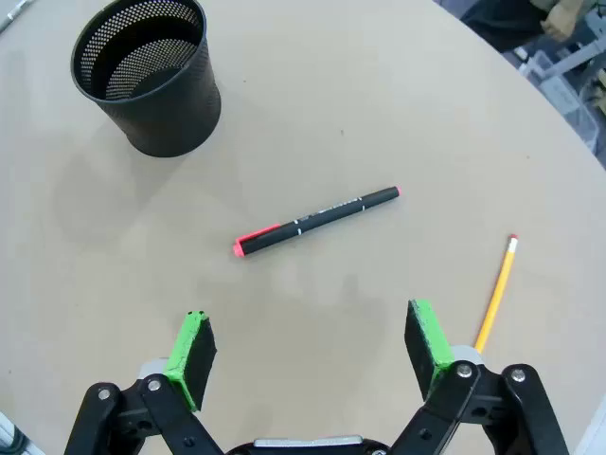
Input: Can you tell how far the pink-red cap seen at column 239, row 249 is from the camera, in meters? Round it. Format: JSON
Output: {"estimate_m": 0.24}
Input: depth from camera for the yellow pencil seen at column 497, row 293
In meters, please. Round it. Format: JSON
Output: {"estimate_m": 0.27}
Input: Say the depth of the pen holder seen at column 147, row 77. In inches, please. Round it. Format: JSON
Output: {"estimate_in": 9}
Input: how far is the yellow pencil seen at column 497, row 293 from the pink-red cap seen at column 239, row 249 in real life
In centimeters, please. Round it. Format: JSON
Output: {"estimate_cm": 22}
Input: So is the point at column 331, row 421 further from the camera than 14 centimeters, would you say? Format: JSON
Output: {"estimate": true}
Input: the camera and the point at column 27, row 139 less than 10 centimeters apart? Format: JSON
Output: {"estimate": false}
